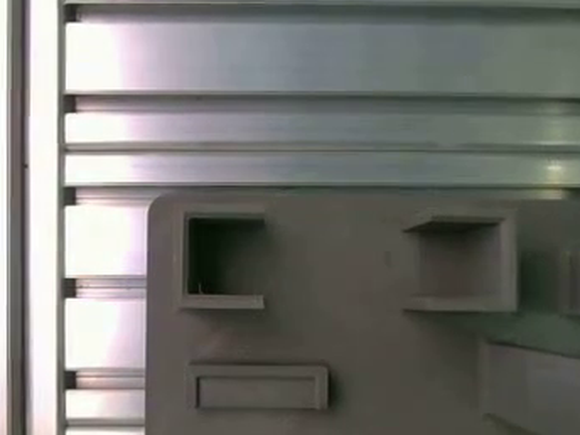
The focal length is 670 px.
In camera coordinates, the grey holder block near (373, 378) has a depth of 28.1 cm.
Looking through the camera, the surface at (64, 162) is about 28.6 cm away.
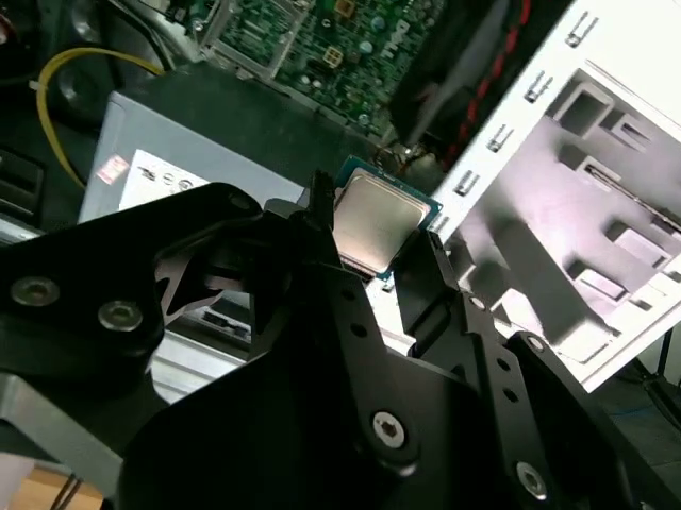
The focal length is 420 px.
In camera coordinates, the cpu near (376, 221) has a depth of 14.8 cm.
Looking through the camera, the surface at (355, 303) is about 8.6 cm away.
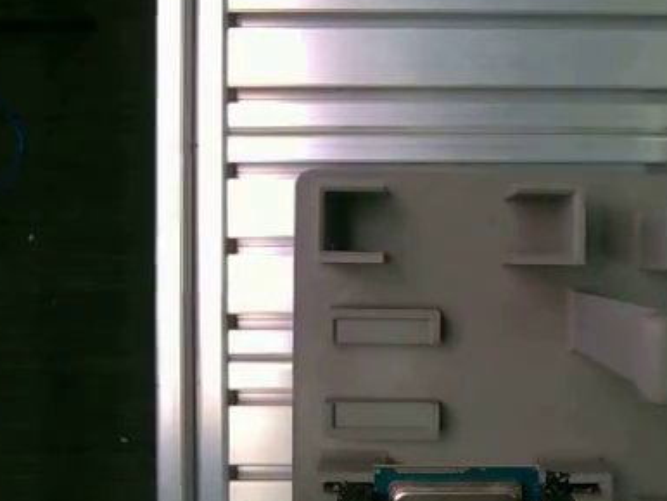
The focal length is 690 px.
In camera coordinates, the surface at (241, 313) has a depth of 37.1 cm.
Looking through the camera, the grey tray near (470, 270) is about 34.8 cm away.
